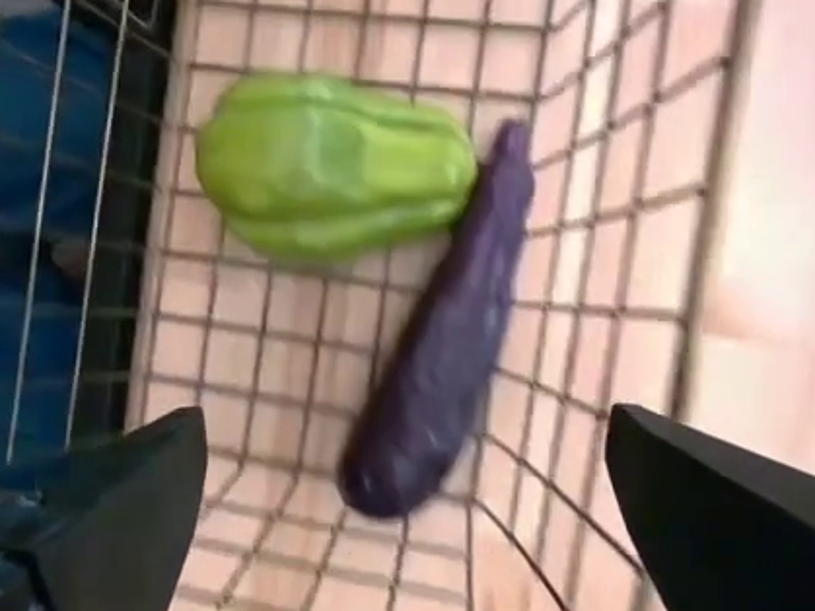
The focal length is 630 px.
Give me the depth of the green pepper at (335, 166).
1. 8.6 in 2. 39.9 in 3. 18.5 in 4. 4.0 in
1. 8.6 in
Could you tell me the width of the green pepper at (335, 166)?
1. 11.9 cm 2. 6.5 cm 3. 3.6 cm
2. 6.5 cm
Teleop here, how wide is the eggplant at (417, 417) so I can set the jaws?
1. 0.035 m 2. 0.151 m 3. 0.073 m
1. 0.035 m
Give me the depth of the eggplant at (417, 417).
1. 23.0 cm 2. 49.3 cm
1. 23.0 cm
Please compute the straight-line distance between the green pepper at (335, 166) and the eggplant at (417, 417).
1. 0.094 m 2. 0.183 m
1. 0.094 m
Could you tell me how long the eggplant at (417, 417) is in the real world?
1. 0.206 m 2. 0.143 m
2. 0.143 m
